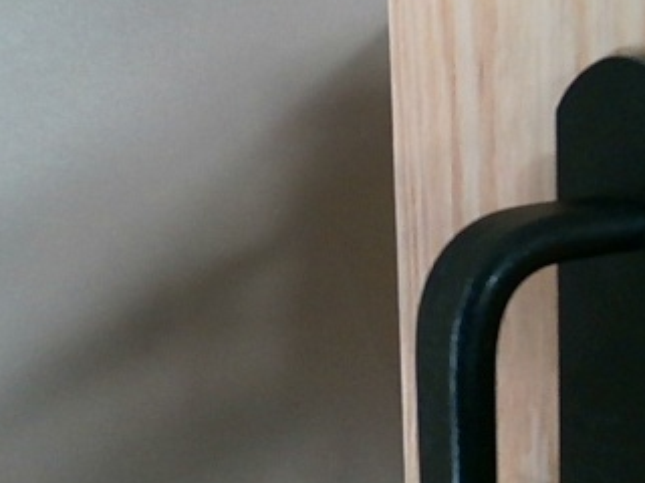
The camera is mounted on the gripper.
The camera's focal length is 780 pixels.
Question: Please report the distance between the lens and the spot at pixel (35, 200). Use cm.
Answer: About 31 centimeters.

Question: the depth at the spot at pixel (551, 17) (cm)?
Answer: About 14 centimeters.

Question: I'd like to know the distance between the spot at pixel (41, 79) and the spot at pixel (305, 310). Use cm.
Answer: About 15 centimeters.

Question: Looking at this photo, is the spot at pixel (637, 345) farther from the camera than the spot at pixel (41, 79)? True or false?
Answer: False.

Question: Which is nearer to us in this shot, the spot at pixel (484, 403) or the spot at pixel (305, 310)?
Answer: The spot at pixel (484, 403).

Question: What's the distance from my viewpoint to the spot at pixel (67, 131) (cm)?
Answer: About 32 centimeters.

